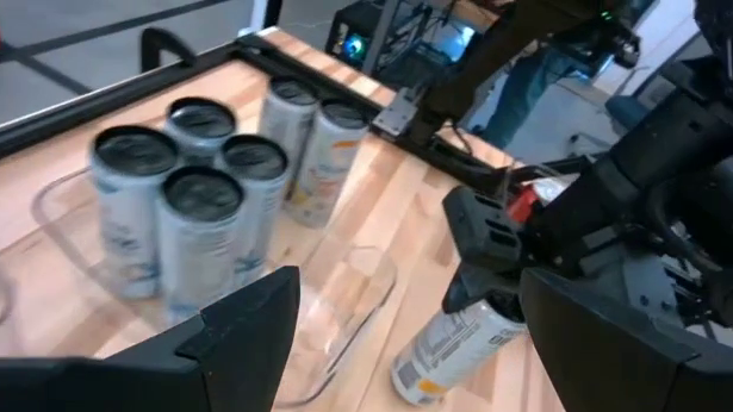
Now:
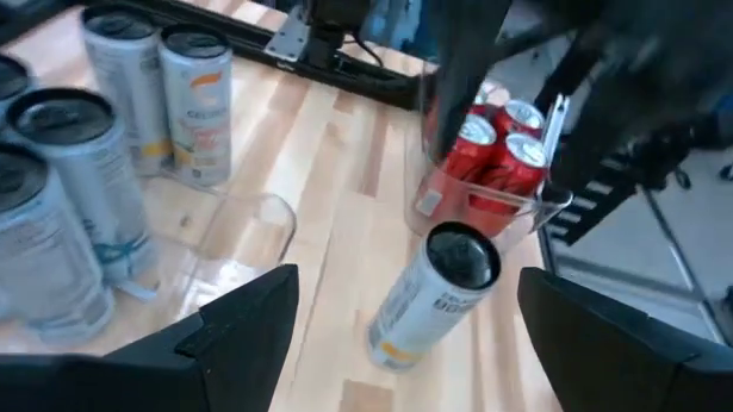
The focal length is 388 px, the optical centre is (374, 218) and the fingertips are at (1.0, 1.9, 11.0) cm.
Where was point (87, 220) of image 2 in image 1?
[242, 238]
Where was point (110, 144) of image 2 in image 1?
[280, 184]
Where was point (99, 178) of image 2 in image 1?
[262, 207]
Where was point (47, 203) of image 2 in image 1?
[236, 221]
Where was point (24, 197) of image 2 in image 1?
[227, 213]
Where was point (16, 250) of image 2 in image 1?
[205, 250]
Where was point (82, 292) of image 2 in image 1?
[219, 292]
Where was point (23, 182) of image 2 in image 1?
[228, 202]
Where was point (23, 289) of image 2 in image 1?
[190, 280]
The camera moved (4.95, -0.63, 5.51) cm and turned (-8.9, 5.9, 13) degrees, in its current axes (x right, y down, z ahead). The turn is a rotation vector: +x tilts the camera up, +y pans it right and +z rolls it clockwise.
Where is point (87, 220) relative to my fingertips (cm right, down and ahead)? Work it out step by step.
In image 1: (242, 238)
Lens distortion: small
Without the rotation = (242, 238) rotated by (8.9, -5.9, -13) degrees = (198, 213)
Parallax in x = 198 - 87 = 111 px
Pixels from centre = 198 - 374 = -176 px
Depth = (focal length · move right - pixels from centre · move ahead) / parallax = (388 · 4.95 - (-176) · 5.51) / 111 = (1920.6 - (-969.76)) / 111 = 2890.36 / 111 = 26.0 cm
Right of the camera ≈ -19.5 cm
Down from the camera ≈ 0.2 cm
Offset = (right, down, depth) - fingertips = (-19.5, 0.2, 26.0) - (1.0, 1.9, 11.0) = (-20.5, -1.7, 15.0) cm
Would the fingertips close on that exact spot? no
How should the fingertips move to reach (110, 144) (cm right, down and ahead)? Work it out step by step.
In image 1: (280, 184)
Lens distortion: small
Without the rotation = (280, 184) rotated by (8.9, -5.9, -13) degrees = (221, 149)
Parallax in x = 221 - 110 = 111 px
Pixels from centre = 221 - 374 = -153 px
Depth = (focal length · move right - pixels from centre · move ahead) / parallax = (388 · 4.95 - (-153) · 5.51) / 111 = (1920.6 - (-843.03)) / 111 = 2763.63 / 111 = 24.9 cm
Right of the camera ≈ -17.2 cm
Down from the camera ≈ -4.8 cm
Offset = (right, down, depth) - fingertips = (-17.2, -4.8, 24.9) - (1.0, 1.9, 11.0) = (-18.2, -6.7, 13.9) cm
Would the fingertips close on that exact spot? no
